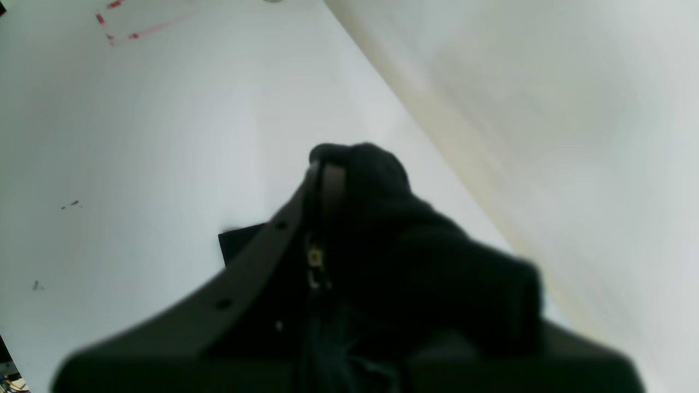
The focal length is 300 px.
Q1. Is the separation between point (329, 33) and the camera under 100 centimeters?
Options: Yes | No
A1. Yes

